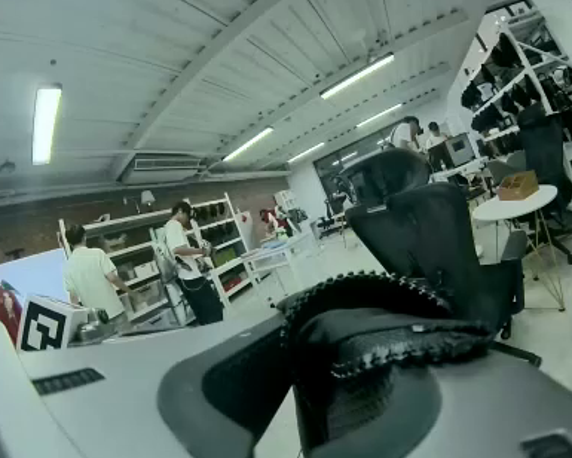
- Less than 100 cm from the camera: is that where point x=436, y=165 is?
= no
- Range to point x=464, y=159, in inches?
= 109.7
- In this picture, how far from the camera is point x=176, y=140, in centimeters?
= 341.6
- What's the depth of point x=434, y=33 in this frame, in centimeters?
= 206.0
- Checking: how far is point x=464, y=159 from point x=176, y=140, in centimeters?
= 474.9
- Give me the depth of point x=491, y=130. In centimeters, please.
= 224.1
